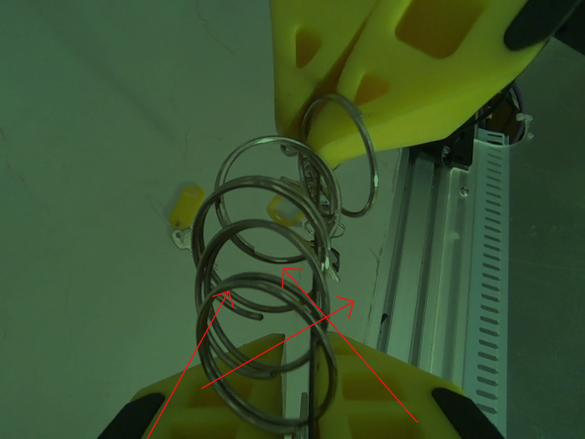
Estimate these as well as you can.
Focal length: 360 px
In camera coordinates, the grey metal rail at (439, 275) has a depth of 34.7 cm.
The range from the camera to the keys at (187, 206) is 34.1 cm.
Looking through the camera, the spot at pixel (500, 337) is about 32.8 cm away.
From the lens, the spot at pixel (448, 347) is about 31.8 cm away.
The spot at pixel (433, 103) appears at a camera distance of 6.1 cm.
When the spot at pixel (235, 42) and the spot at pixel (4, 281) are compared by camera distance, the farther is the spot at pixel (235, 42).
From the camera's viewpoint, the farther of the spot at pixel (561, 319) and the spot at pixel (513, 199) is the spot at pixel (513, 199).
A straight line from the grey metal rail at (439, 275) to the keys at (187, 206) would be 25.1 cm long.
